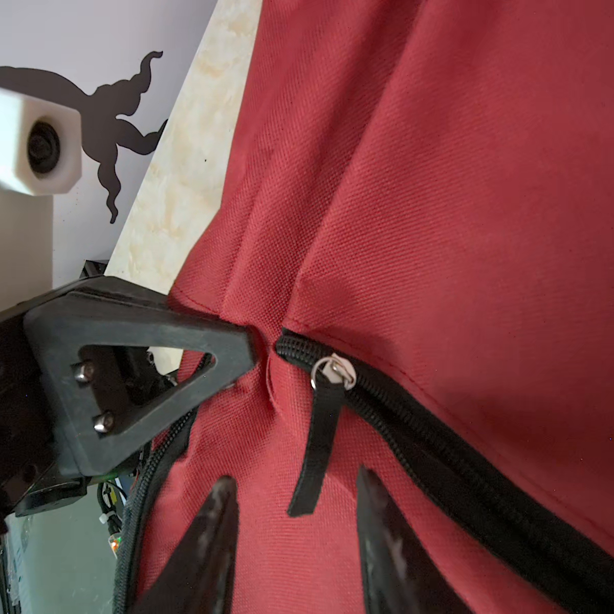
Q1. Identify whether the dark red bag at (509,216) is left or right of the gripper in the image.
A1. I'd say right.

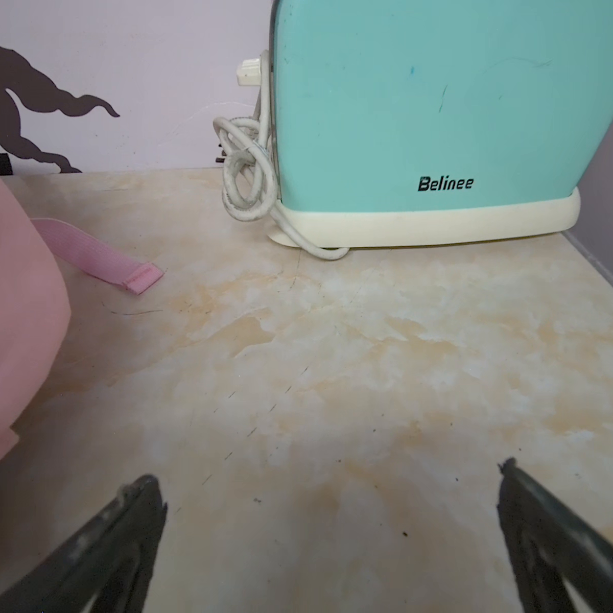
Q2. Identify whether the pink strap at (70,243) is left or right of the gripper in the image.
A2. I'd say left.

